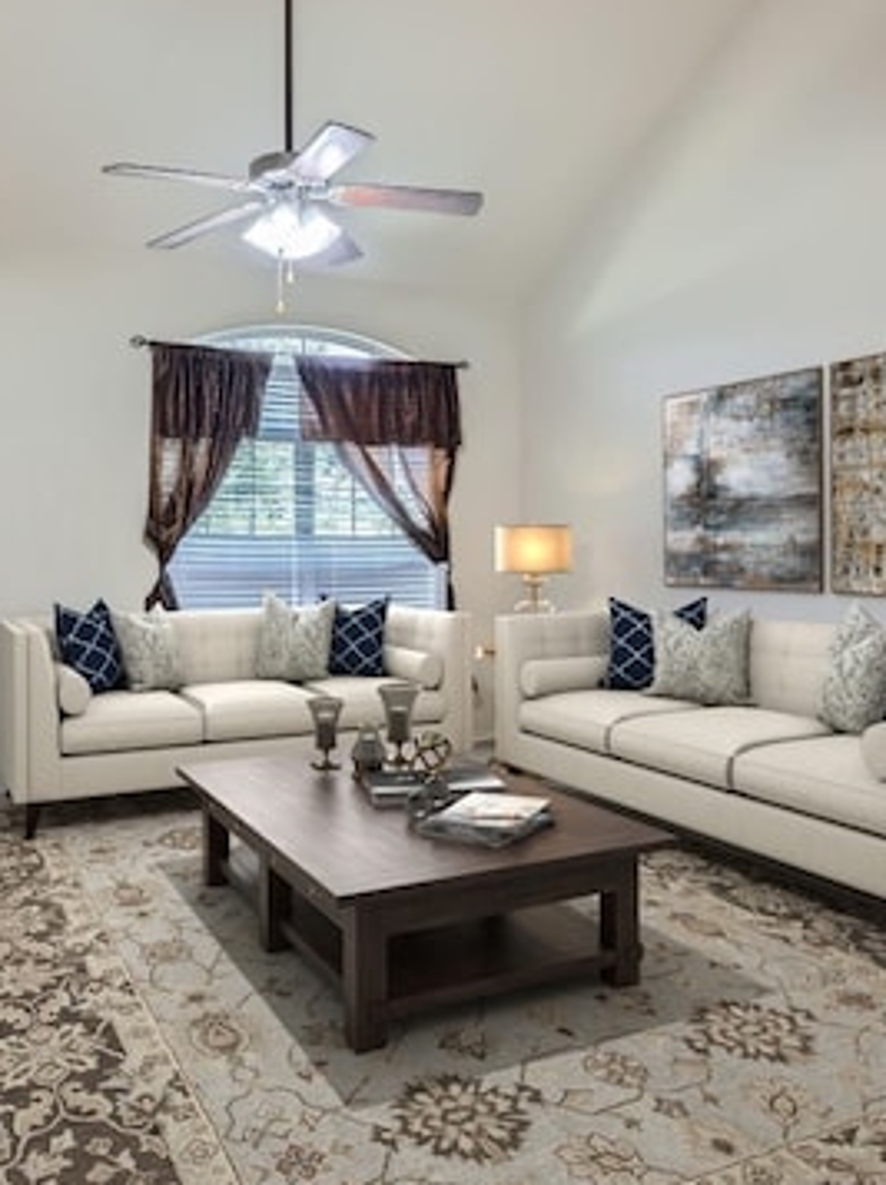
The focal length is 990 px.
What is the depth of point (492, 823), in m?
2.73
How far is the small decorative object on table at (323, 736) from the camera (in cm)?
343.9
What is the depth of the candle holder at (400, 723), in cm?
329.6
